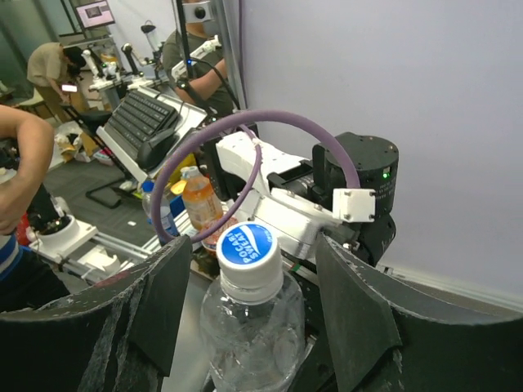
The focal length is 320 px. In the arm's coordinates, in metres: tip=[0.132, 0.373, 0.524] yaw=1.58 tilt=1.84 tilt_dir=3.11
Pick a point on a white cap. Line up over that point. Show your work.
White cap: at (248, 248)
Where the gripper would land: (253, 242)
Offset right in the image ≈ -0.002 m
Offset up in the image ≈ -0.004 m
Image right, in the arm's axes = (cos(yaw), sin(yaw)) = (cos(1.58), sin(1.58)) = (-0.009, 1.000)
Image up, in the arm's axes = (-sin(yaw), cos(yaw)) = (-1.000, -0.009)
Move = offset right × image right + offset up × image up = -0.002 × (-0.009, 1.000) + (-0.004) × (-1.000, -0.009) = (0.004, -0.002) m
Goal = tip + move = (0.132, 0.373) + (0.004, -0.002) = (0.136, 0.371) m
Length of the move = √(0.004² + (-0.002)²) = 0.004 m
Lined up before the move (within 0.02 m)? 0.004 < 0.02, so yes
